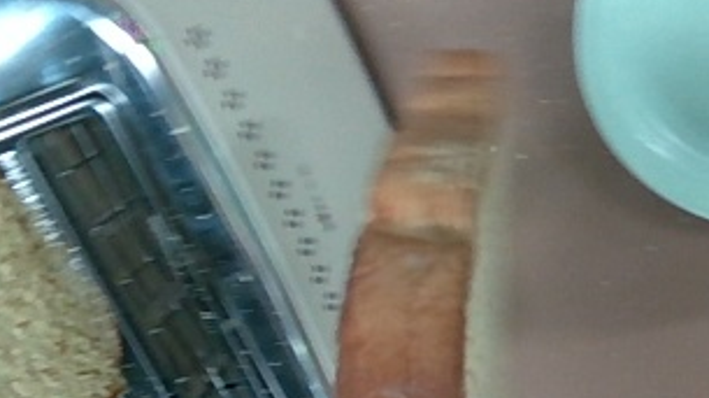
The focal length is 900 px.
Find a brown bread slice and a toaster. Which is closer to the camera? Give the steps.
Brown bread slice: at (407, 396), depth ≈ 12.2 cm
Toaster: at (194, 187), depth ≈ 32.0 cm
Comparison: 12.2 < 32.0
Closer: brown bread slice
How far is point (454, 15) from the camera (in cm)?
46.1
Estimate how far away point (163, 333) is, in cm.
36.8
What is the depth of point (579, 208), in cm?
49.4
